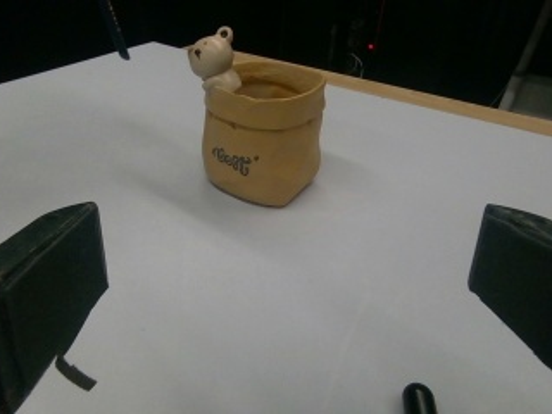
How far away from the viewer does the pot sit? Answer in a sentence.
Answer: The camera is 227 millimetres from the pot.
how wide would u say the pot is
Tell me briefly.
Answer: Maybe 75 millimetres.
